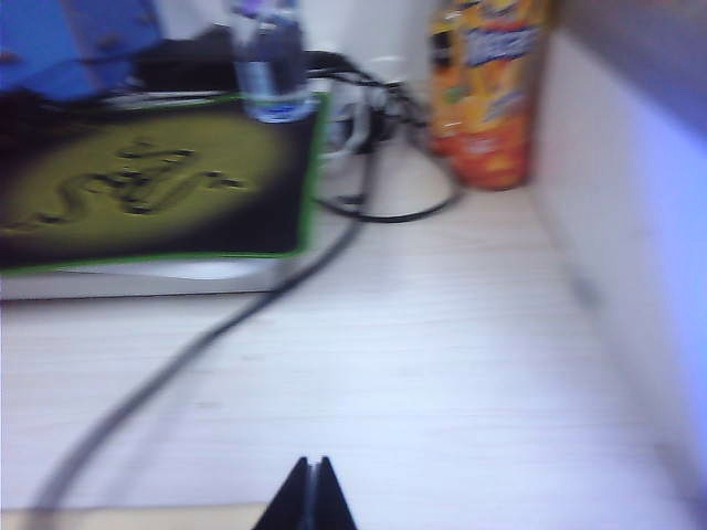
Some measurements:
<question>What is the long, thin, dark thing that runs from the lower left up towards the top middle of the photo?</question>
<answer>It is a black cable.</answer>
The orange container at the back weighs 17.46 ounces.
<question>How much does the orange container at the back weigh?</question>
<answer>17.46 ounces</answer>
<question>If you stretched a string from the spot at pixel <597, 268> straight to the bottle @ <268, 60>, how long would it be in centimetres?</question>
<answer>28.0 cm</answer>
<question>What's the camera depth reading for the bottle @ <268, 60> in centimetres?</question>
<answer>38.8 cm</answer>
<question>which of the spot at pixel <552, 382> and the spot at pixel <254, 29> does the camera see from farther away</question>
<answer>the spot at pixel <254, 29></answer>
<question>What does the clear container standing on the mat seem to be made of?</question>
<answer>Clear plastic</answer>
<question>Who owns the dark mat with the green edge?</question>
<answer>The photo can't show who owns the mat.</answer>
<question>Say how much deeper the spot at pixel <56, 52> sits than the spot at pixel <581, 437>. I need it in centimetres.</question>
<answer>23.0 cm</answer>
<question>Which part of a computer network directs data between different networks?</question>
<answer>A router</answer>
